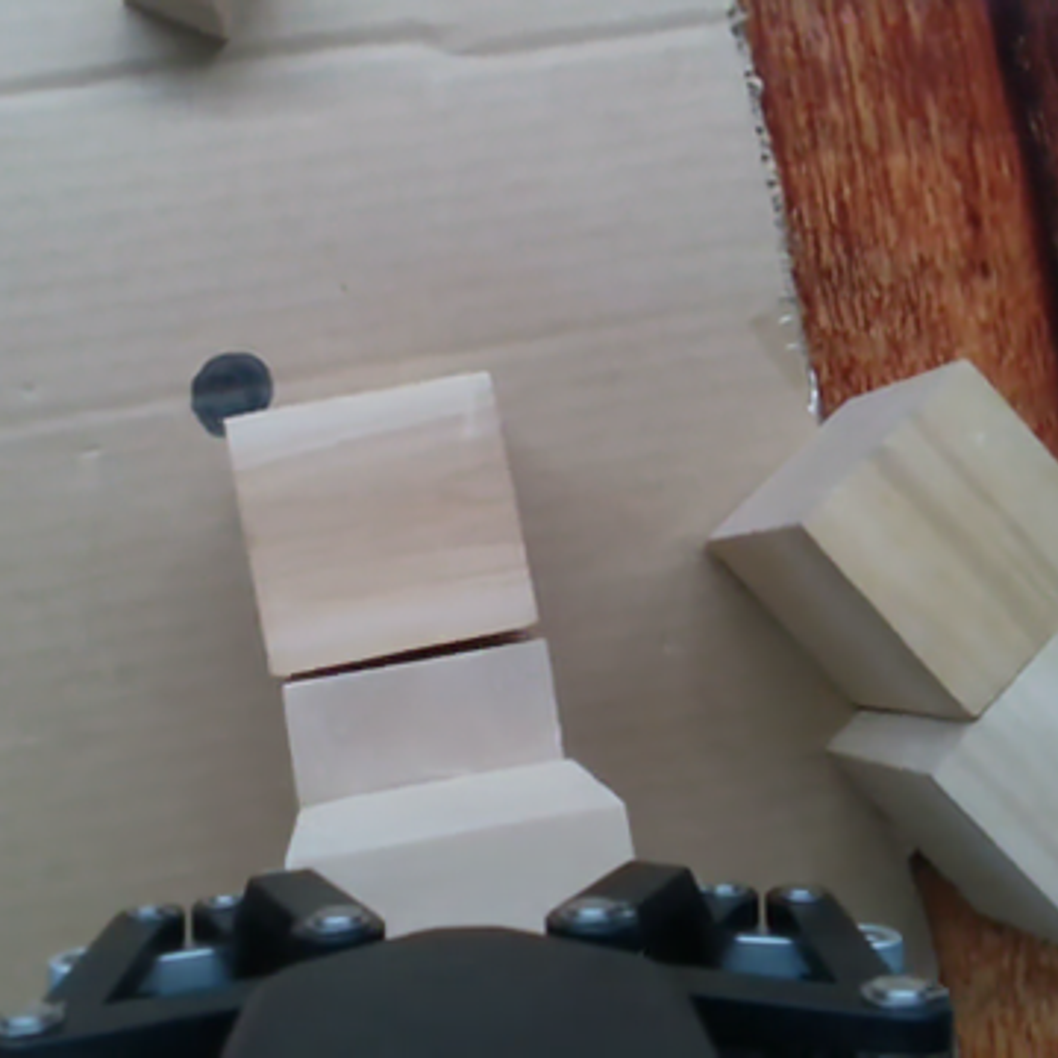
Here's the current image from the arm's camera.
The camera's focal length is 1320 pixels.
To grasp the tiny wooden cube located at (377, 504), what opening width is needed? around 59 mm
